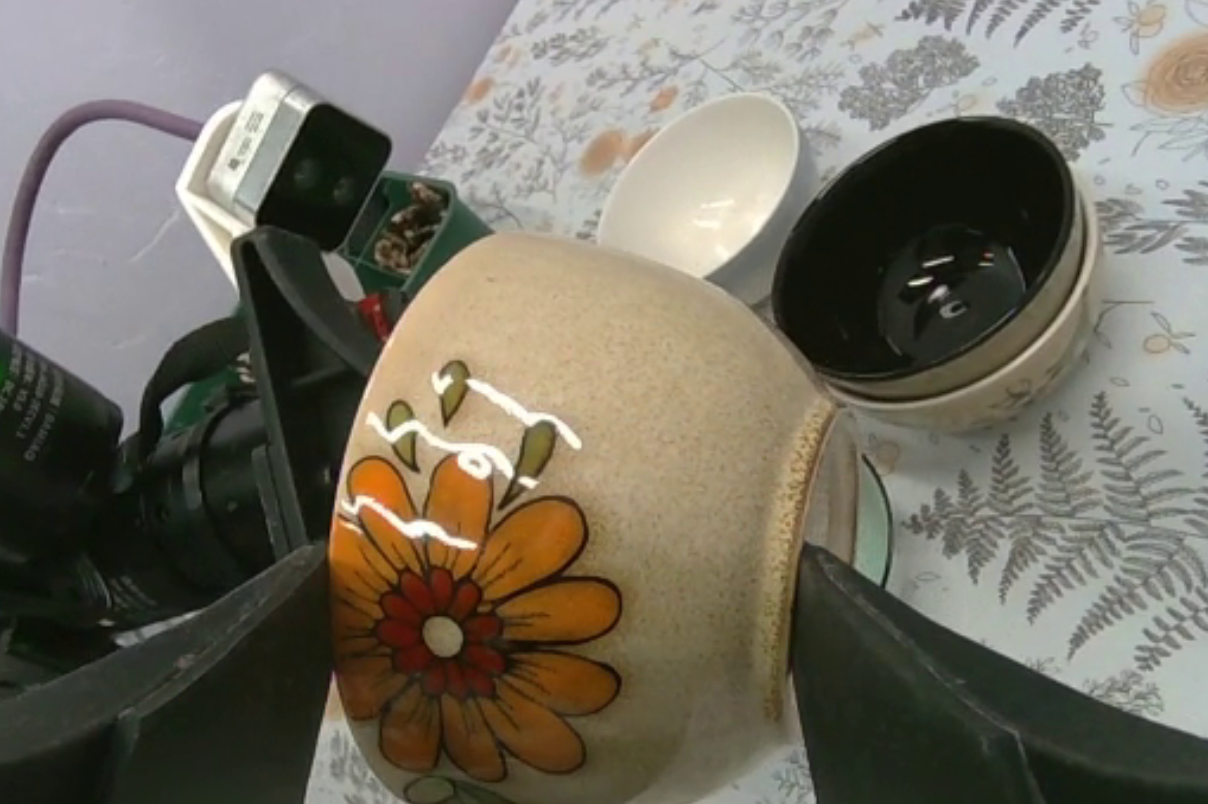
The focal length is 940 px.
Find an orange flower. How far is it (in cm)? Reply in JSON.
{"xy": [454, 608], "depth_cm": 12.8}
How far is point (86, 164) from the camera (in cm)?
71.3
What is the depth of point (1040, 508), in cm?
34.8
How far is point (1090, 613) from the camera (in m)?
0.321
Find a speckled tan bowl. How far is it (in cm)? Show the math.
Location: (596, 458)
Opposite edges: (340, 496), (794, 577)
Size in the image = √((794 - 340)² + (577 - 496)²) = 461 px
Actual size ≈ 6.5 cm
Distance from the camera = focal length · actual size / size in the image = 940 · 6.5 / 461 = 13.3 cm
